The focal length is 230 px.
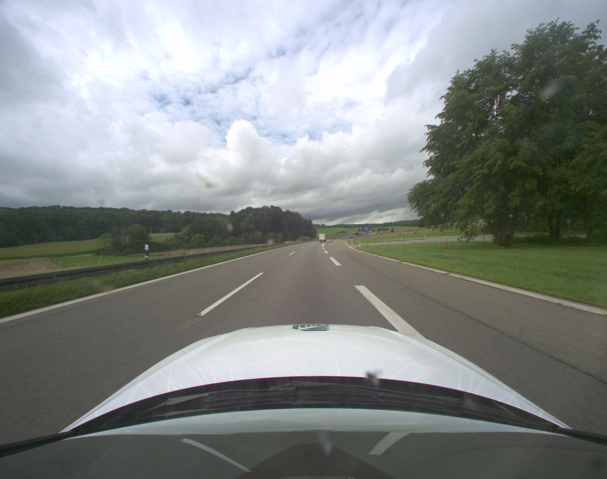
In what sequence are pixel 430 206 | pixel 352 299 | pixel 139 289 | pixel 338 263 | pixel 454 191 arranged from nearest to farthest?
pixel 352 299, pixel 139 289, pixel 338 263, pixel 454 191, pixel 430 206

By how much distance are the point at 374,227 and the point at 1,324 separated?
2932 centimetres

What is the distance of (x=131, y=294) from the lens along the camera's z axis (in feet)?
21.3

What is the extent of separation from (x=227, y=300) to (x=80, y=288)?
14.8 ft

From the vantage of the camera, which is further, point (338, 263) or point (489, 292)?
point (338, 263)

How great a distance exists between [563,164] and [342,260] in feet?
54.1

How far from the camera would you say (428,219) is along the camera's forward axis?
2201cm

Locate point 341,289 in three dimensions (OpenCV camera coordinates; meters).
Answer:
(1.01, 1.52, 6.86)

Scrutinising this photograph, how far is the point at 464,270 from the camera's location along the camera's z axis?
9105mm

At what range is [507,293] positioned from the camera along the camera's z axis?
232 inches

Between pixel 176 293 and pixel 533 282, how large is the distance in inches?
396

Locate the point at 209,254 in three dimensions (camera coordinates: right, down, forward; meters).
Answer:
(-6.52, 1.08, 15.07)

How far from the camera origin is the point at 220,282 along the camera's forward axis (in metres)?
8.08

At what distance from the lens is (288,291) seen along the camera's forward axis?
22.0ft

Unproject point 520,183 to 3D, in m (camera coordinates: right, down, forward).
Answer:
(15.50, -3.90, 16.56)

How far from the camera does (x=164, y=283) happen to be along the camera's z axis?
317 inches

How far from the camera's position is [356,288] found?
272 inches

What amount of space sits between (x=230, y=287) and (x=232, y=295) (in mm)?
1067

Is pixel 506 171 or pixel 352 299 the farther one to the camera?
pixel 506 171

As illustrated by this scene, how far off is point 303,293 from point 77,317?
4.79 meters

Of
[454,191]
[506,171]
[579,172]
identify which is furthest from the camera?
[454,191]

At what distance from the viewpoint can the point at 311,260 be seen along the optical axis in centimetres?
1594

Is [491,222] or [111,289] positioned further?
[491,222]
